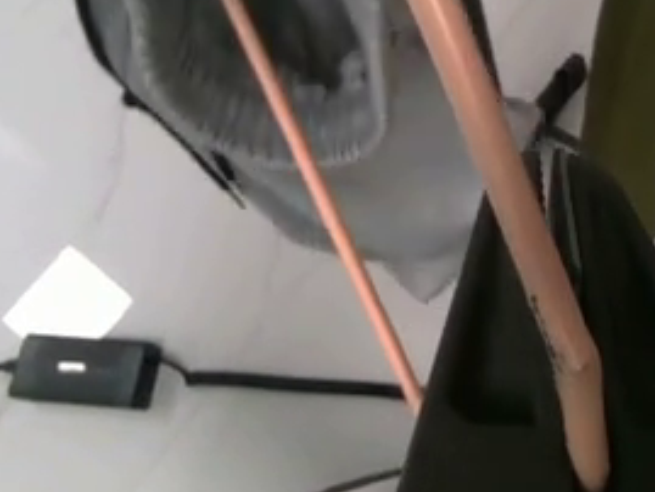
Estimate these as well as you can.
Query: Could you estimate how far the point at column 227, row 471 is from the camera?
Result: approximately 1.18 meters
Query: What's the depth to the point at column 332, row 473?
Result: approximately 1.14 meters
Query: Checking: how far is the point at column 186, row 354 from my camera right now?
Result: approximately 1.26 meters
